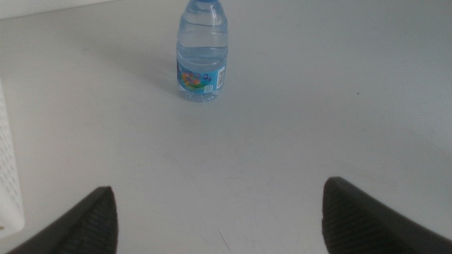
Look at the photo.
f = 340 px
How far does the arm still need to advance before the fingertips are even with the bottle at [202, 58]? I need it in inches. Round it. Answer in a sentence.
Counting only the direction the gripper points, the bottle at [202, 58] is ahead of the jaw tips by 12 inches.

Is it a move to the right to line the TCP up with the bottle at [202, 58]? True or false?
False

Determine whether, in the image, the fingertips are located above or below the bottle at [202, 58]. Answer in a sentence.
In the image, the fingertips are below the bottle at [202, 58].

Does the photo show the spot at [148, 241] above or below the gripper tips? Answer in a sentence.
The spot at [148, 241] appears below the gripper tips in the photo.

